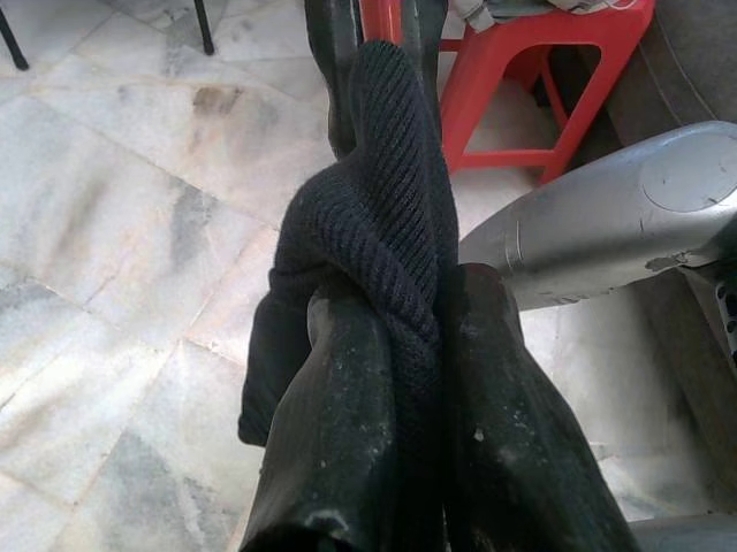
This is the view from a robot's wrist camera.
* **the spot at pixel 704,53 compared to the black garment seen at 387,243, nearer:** the black garment seen at 387,243
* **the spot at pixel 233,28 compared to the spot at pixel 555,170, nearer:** the spot at pixel 555,170
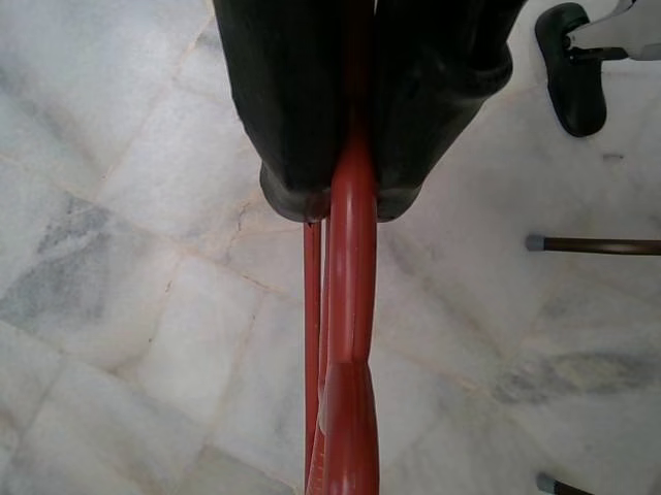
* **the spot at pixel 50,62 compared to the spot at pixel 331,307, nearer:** the spot at pixel 331,307
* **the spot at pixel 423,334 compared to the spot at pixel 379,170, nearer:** the spot at pixel 379,170
